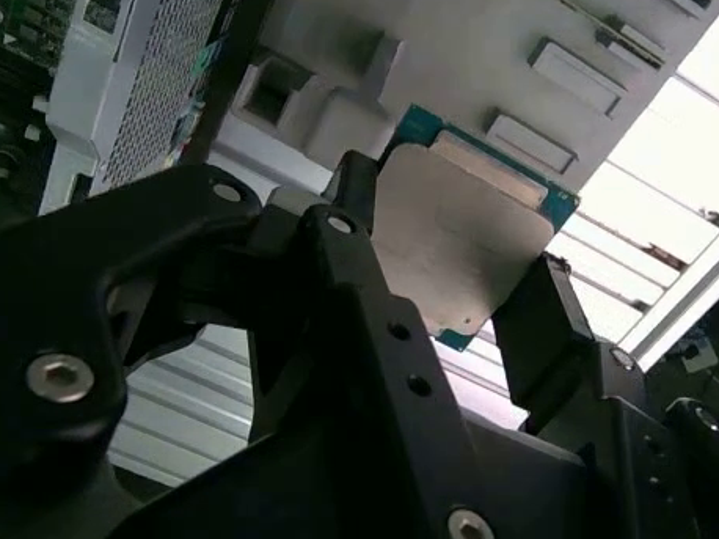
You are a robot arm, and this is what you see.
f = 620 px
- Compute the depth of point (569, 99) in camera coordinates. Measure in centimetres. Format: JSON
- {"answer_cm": 35}
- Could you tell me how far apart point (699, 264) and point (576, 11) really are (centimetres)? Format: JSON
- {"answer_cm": 20}
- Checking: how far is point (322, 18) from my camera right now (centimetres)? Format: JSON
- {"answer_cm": 35}
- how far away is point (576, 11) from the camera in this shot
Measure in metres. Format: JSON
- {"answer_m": 0.33}
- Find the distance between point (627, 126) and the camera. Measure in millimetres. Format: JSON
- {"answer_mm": 360}
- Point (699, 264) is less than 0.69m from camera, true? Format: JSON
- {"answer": true}
